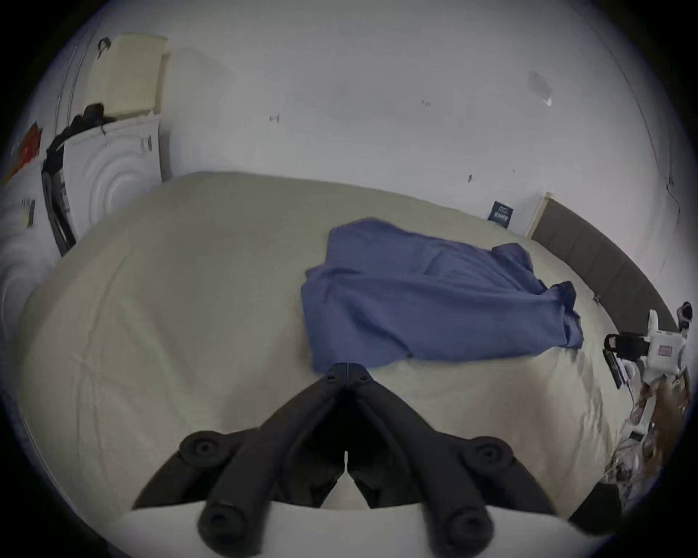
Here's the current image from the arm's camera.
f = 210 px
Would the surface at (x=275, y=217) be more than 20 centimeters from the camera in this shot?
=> Yes
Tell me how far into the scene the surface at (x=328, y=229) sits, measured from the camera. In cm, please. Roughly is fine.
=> It's roughly 42 centimeters from the lens.
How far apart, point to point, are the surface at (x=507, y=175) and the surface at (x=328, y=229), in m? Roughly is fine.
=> About 1.13 meters, straight-line.
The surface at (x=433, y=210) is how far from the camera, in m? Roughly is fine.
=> About 0.77 meters from the camera.
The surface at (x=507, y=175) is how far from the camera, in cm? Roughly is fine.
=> About 83 centimeters.
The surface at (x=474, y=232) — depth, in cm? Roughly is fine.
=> About 65 centimeters from the camera.
